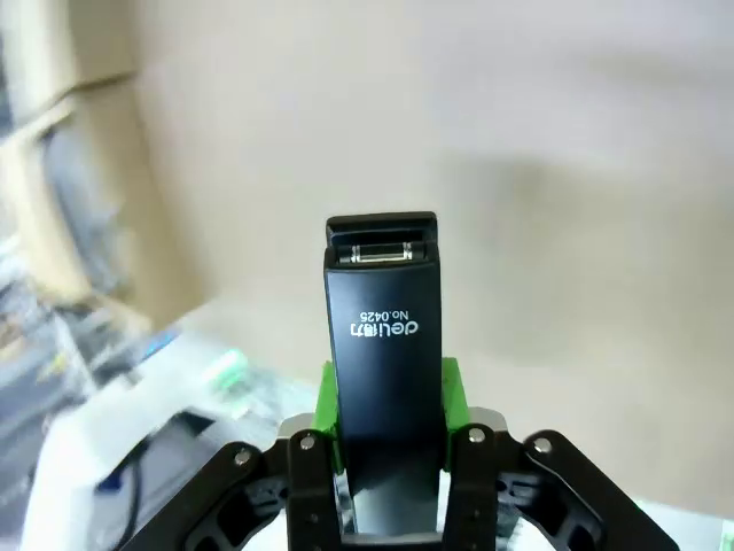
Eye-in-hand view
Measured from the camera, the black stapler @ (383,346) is 10.7 centimetres away.
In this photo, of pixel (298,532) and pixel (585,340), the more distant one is pixel (585,340).
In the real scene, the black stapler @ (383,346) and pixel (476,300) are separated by 15.7 centimetres, point to point.
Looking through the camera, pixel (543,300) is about 22.4 centimetres away.
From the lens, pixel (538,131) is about 18.2 centimetres away.
